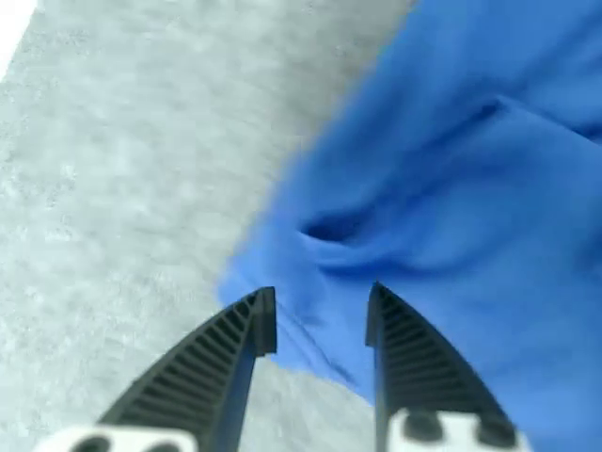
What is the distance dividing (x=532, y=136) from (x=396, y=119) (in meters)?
0.054

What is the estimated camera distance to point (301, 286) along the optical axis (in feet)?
0.646

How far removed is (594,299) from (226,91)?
0.193 metres

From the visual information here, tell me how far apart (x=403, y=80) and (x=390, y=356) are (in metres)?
0.128

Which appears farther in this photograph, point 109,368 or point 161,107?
point 109,368

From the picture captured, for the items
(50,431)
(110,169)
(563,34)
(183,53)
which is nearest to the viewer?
(563,34)

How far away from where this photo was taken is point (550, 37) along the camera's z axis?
6.64 inches

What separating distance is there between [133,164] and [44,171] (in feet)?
0.230

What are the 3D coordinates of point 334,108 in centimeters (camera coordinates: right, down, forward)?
(1.7, -5.7, 20.4)

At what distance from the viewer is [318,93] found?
206mm

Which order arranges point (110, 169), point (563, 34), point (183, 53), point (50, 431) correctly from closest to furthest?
1. point (563, 34)
2. point (183, 53)
3. point (110, 169)
4. point (50, 431)

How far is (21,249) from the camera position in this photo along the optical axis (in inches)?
11.30

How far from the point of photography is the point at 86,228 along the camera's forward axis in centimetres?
26.5

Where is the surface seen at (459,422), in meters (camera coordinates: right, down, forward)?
(0.029, 0.035, 0.076)

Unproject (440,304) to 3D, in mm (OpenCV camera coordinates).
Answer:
(61, 34, 184)

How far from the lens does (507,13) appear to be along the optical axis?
0.562 ft

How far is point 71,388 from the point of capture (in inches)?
11.23

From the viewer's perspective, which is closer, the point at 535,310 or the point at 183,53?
the point at 535,310

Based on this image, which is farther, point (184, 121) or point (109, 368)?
point (109, 368)

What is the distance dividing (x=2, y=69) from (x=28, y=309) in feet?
0.526

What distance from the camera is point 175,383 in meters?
0.089

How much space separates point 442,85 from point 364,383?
136 mm

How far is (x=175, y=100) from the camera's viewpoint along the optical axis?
23.4 cm
